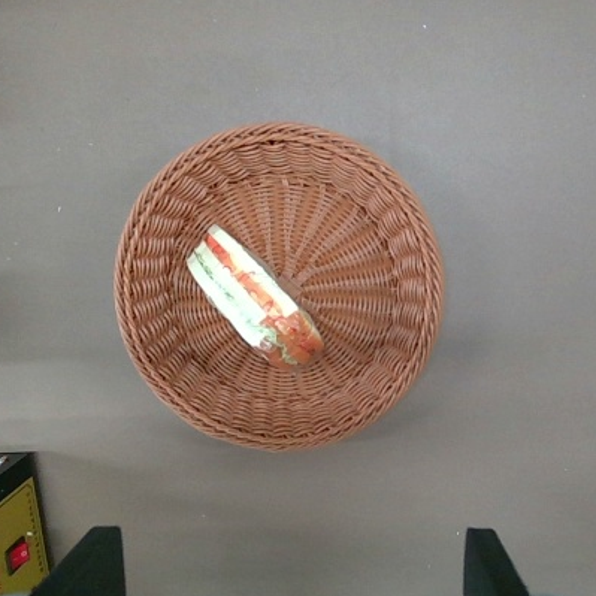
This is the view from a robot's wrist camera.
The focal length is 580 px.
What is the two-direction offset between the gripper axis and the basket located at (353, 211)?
Move 0.025 m right and 0.118 m up.
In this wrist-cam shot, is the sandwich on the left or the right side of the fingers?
Pretty sure it's left.
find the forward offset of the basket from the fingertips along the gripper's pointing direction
The basket is 0.405 m ahead.
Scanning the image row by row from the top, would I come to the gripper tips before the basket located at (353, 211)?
No.
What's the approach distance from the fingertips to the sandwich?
Around 0.314 m to go.
